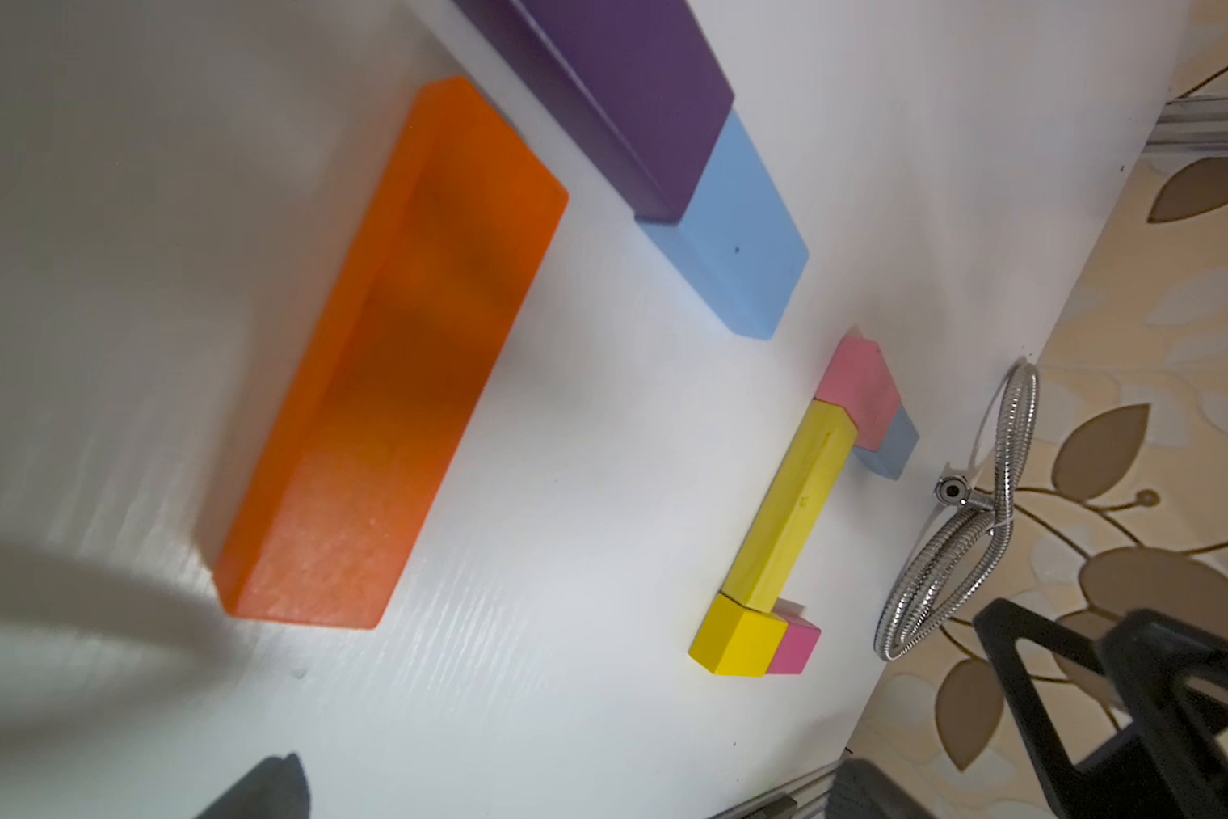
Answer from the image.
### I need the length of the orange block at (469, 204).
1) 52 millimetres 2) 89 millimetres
2)

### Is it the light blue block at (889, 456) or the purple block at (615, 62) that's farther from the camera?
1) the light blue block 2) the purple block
1)

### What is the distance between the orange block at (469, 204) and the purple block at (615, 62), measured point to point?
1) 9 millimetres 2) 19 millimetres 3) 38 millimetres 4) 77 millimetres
3)

